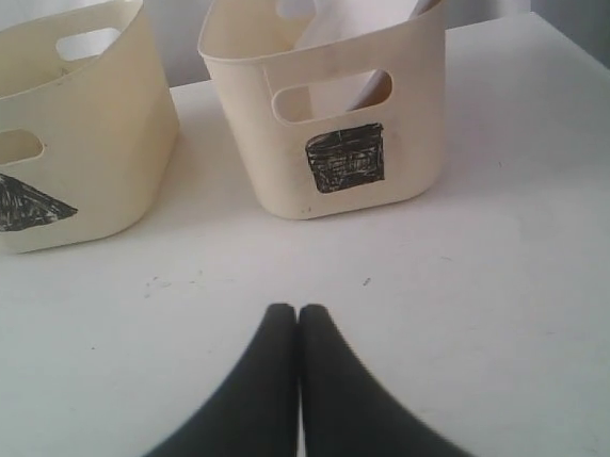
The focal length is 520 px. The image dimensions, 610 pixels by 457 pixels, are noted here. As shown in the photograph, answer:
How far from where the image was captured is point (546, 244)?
37.1cm

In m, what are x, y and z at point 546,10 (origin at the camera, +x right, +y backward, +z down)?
(0.317, -0.691, -0.288)

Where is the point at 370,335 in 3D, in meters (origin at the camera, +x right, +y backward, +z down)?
(0.041, -0.337, 0.067)

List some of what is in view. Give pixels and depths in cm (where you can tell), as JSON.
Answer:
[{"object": "square bin", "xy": [250, 147], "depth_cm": 39.3}, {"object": "white plate", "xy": [376, 2]}]

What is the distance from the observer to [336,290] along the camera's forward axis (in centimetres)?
37.3

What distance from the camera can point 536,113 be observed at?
50.7 centimetres

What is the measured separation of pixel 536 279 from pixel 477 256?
0.041m

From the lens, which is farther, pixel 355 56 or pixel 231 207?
pixel 231 207

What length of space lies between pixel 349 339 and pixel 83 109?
0.262 metres

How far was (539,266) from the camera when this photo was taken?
35.7 centimetres

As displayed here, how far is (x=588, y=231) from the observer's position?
0.374 meters

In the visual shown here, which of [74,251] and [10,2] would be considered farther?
[10,2]

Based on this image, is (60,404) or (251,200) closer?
(60,404)

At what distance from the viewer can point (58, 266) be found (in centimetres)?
45.7

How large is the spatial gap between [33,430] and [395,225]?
0.927 ft

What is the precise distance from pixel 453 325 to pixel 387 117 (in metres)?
0.146

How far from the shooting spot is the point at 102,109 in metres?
0.415

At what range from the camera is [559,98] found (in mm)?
521
